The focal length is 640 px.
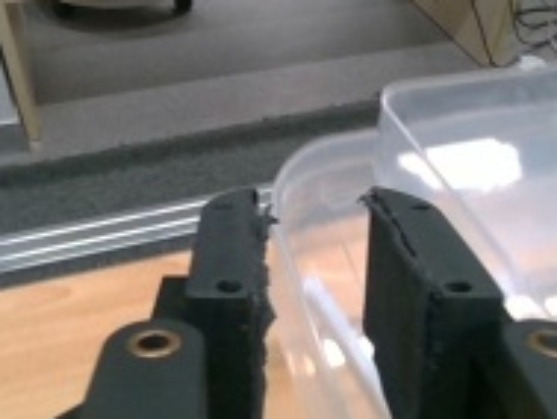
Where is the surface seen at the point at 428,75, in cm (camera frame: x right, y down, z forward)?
(38.0, -34.2, 164.6)

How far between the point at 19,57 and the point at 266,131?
54.6cm

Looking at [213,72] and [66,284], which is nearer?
[66,284]

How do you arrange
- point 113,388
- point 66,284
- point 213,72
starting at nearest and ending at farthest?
point 113,388, point 66,284, point 213,72

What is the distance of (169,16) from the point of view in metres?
1.797

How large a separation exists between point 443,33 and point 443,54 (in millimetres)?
105

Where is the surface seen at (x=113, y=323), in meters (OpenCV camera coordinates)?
(-0.092, 0.063, 0.351)

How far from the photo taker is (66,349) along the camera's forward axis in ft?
1.106

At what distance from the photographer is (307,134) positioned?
1.453 metres

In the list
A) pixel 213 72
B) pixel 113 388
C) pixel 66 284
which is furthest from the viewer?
pixel 213 72

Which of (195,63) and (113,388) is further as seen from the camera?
(195,63)

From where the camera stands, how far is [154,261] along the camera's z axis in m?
0.384

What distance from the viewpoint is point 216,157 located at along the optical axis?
4.535 ft

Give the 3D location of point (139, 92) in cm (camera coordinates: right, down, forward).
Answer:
(-33.6, -28.2, 153.2)

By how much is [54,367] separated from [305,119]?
3.976 feet

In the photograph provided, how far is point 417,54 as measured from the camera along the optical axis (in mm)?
1712

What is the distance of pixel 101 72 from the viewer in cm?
158.5

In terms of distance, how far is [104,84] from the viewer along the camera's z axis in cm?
155.1

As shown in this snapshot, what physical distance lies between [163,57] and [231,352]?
1647 millimetres

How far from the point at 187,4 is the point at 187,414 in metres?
1.887

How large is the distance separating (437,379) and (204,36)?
173.2 cm

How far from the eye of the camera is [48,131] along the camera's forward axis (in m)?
1.413
